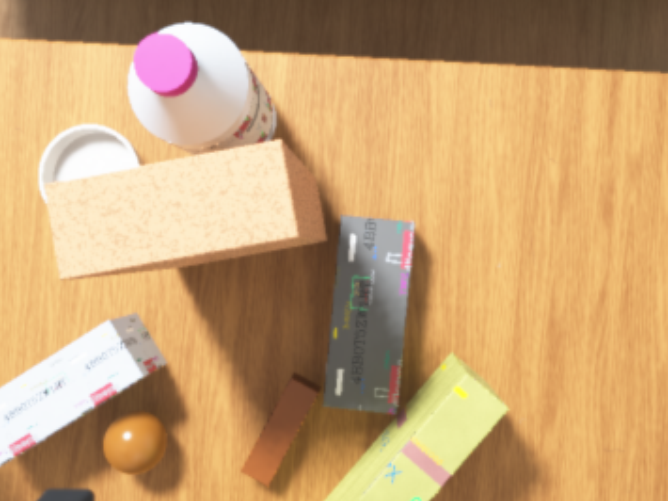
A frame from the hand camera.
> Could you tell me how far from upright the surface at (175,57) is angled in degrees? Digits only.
90
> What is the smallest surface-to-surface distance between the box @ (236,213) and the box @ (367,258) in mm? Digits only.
10
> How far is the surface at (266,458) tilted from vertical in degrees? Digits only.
90
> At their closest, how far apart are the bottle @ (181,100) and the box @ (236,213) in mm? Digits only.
20
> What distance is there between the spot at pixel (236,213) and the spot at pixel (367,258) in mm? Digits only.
164
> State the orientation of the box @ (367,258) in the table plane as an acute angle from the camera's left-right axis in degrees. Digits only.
85
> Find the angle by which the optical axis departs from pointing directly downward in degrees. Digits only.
3
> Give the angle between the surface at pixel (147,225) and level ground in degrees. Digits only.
0
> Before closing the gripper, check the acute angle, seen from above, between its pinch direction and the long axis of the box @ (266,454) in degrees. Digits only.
62
